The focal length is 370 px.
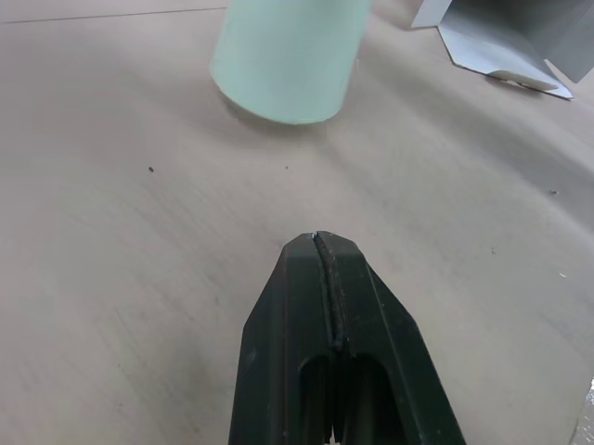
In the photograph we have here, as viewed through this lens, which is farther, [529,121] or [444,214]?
[529,121]

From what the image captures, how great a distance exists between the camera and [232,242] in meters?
0.17

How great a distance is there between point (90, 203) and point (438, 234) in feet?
0.60

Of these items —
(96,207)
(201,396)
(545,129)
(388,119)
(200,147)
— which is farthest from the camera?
(545,129)

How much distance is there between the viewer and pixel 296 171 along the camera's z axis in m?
0.21

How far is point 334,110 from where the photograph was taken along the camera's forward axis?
23.3 centimetres

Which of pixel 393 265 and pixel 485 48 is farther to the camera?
pixel 485 48

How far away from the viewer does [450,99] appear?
13.04 inches

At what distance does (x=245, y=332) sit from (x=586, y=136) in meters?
0.44

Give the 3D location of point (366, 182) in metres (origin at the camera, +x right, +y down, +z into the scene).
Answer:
(0.043, -0.024, 0.223)

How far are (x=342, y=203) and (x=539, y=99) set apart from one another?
1.090ft

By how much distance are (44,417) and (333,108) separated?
0.20 metres

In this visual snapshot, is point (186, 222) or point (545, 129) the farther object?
point (545, 129)

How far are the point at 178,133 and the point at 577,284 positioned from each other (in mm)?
254

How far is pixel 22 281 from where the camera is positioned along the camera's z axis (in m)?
0.13

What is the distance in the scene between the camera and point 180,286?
0.15 meters

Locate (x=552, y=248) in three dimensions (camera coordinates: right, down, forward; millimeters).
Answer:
(167, 18, 234)

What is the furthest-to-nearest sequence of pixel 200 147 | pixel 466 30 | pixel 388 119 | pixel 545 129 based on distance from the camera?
pixel 466 30
pixel 545 129
pixel 388 119
pixel 200 147

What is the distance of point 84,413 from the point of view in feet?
0.37

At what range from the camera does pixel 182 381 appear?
126 millimetres

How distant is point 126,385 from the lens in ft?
0.40

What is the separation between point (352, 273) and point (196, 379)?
0.09m

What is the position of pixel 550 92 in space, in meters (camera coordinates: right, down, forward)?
(0.290, -0.146, 0.408)
